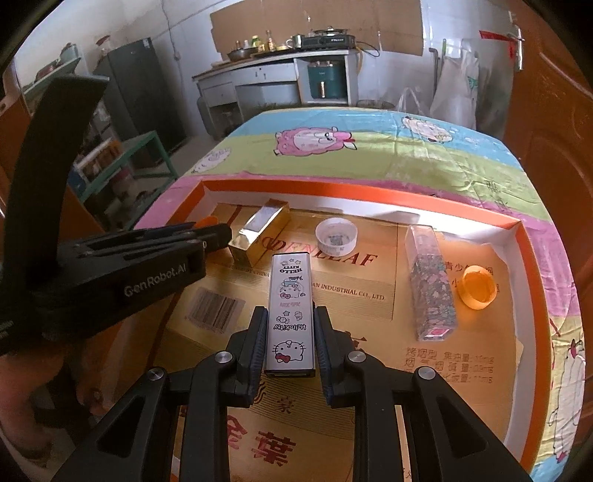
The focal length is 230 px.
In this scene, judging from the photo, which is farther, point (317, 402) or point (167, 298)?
point (167, 298)

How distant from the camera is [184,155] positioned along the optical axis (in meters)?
2.000

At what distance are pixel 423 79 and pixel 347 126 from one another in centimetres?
162.1

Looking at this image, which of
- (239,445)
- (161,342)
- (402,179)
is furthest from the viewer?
(402,179)

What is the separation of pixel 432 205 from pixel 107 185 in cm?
227.8

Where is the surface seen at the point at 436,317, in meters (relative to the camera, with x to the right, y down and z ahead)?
(0.077, 0.034, 0.102)

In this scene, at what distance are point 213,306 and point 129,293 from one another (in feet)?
0.281

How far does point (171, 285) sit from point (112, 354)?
4.73 inches

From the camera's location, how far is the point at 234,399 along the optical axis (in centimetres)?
6.2

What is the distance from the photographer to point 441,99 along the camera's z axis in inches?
32.98

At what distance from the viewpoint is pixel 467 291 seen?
0.115 m

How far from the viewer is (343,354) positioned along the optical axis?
0.077 m

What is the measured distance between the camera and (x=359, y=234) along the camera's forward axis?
17.2cm

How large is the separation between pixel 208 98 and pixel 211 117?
0.194 meters

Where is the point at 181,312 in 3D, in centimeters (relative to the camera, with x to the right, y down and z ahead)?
(-8.0, 4.2, 14.8)

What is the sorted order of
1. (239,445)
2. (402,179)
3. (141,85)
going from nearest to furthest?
(239,445)
(402,179)
(141,85)

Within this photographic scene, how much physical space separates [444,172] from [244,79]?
1.613 metres

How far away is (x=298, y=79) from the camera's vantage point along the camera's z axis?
1.172 meters

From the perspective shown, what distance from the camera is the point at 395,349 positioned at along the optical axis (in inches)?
4.45

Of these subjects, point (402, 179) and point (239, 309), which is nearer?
point (239, 309)

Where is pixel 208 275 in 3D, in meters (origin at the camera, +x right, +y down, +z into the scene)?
(-0.064, 0.016, 0.166)

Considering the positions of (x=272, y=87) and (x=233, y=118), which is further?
(x=233, y=118)

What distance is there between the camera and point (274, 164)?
26.9cm
